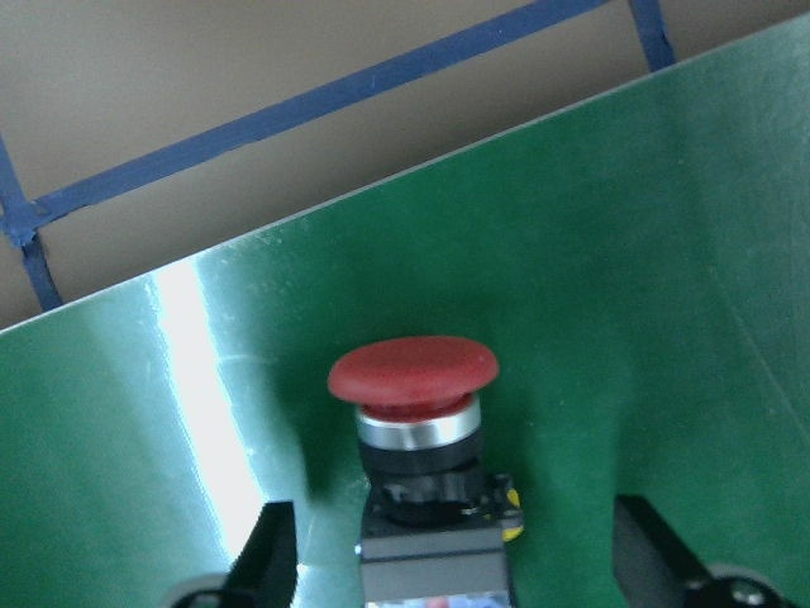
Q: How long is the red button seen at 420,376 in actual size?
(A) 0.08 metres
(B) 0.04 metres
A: B
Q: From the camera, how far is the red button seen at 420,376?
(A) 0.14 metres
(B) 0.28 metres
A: A
